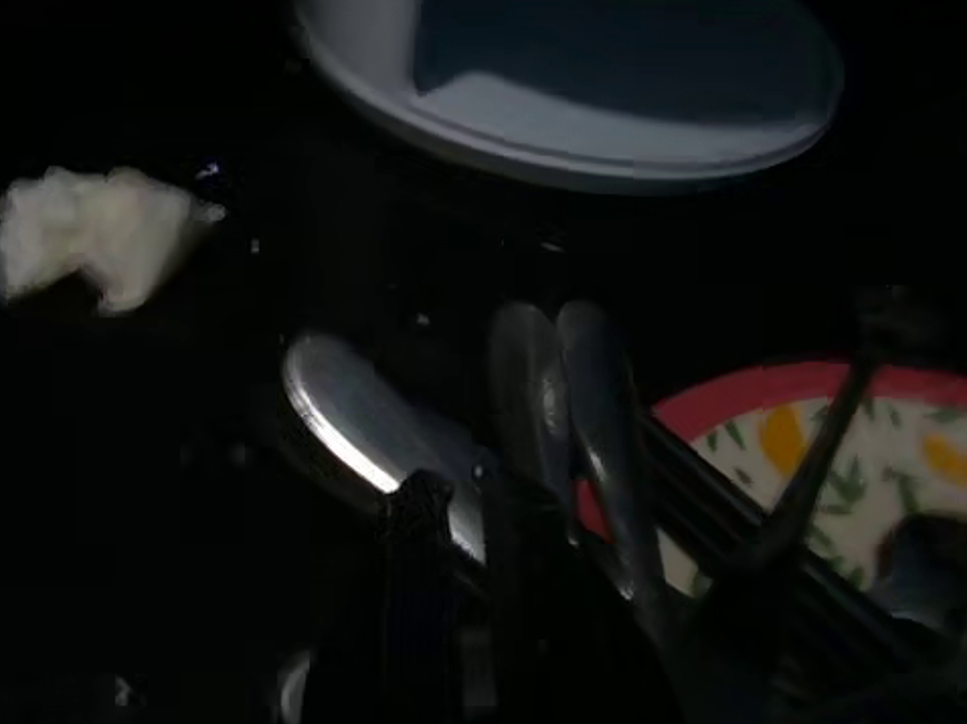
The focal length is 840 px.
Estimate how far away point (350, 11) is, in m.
0.32
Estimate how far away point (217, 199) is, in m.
0.29
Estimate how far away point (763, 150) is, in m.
0.32
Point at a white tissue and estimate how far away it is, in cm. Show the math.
Location: (120, 229)
Endpoints: (99, 289), (114, 171)
Size in the image = √((114 − 99)² + (289 − 171)²) = 119 px
Real size ≈ 3.8 cm
Depth = focal length × real size / size in the image = 840 × 3.8 / 119 = 26.8 cm
